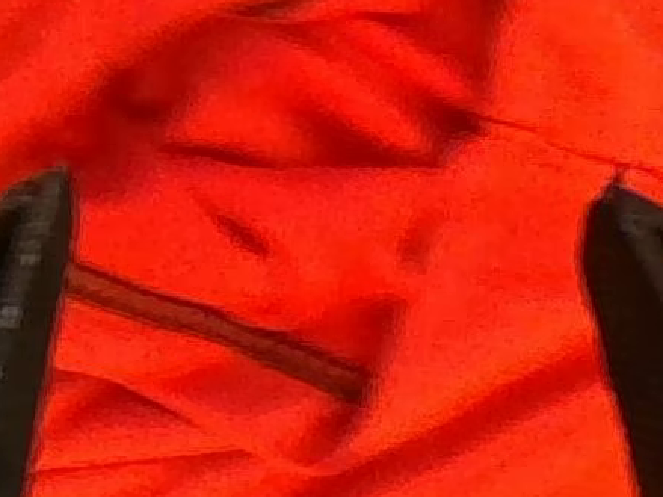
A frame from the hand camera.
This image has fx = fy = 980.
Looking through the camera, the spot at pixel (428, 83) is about 18.5 centimeters away.
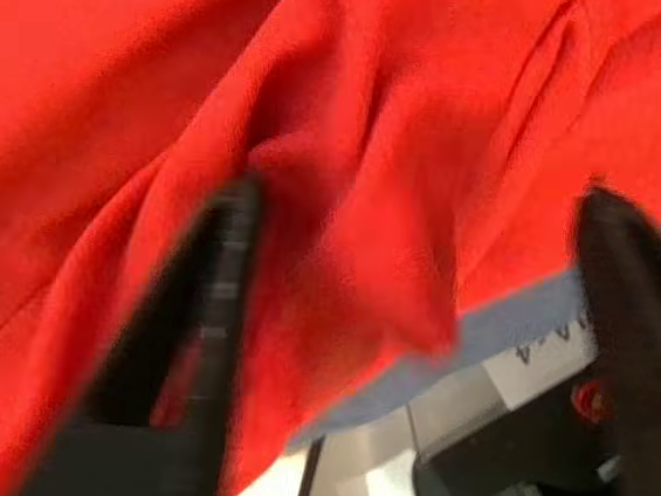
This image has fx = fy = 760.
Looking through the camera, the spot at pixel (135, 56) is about 13.1 centimeters away.
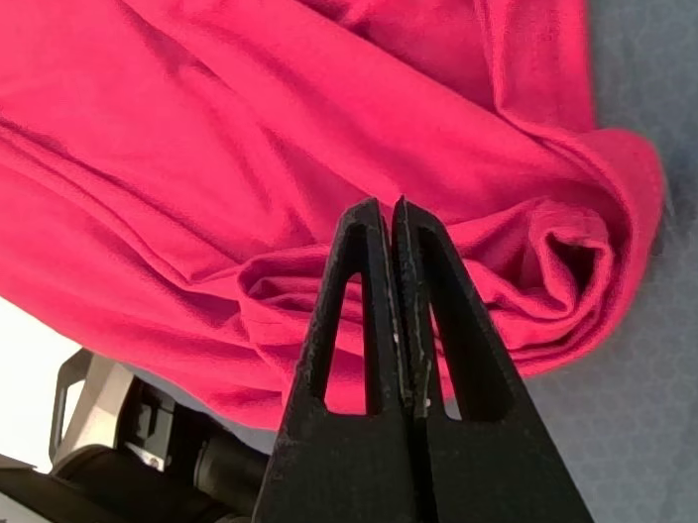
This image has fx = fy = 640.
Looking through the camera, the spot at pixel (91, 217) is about 28.9 centimeters away.
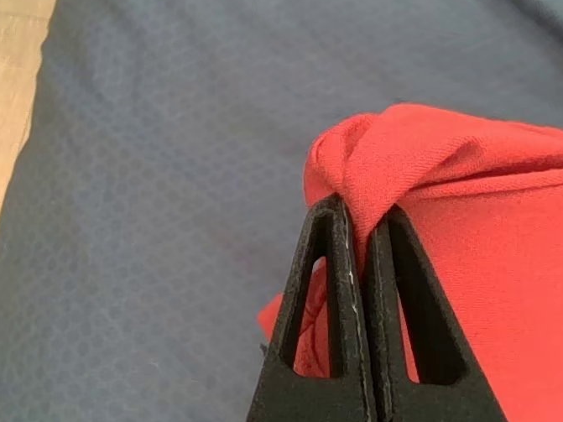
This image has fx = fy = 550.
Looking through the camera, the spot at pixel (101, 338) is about 24.5 centimeters away.
